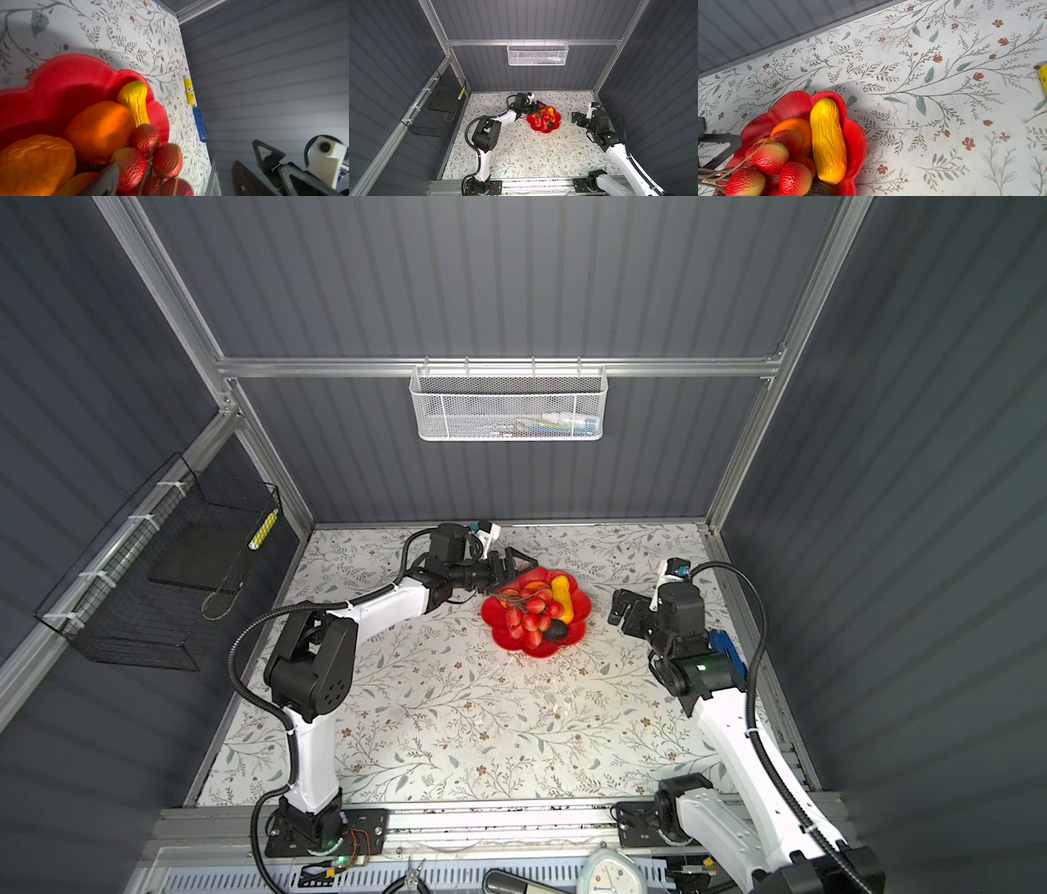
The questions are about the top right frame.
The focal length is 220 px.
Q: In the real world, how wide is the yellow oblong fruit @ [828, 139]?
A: approximately 4.6 centimetres
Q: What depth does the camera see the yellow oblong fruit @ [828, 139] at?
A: approximately 32.5 centimetres
